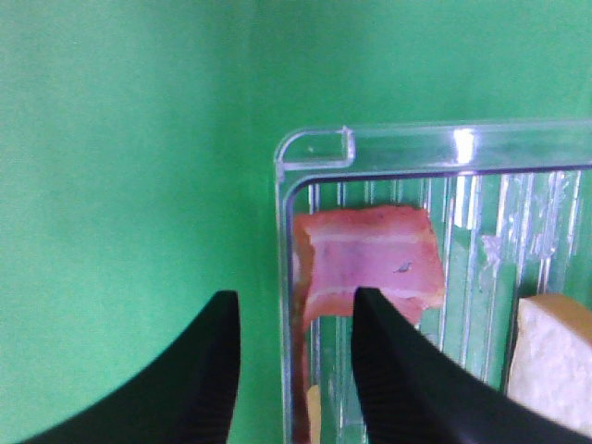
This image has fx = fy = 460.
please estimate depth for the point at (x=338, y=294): About 19 centimeters.
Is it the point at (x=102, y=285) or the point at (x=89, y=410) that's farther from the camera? The point at (x=102, y=285), it's more distant.
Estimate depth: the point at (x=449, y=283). The depth is 19 centimeters.
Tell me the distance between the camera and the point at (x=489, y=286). Roughly 20 centimeters.
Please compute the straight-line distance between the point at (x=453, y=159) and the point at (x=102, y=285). Around 14 centimeters.
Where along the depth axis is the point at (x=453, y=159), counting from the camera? I'd say 18 centimeters.
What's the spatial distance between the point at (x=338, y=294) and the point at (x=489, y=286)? Close to 7 centimeters.
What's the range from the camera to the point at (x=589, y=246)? Roughly 20 centimeters.
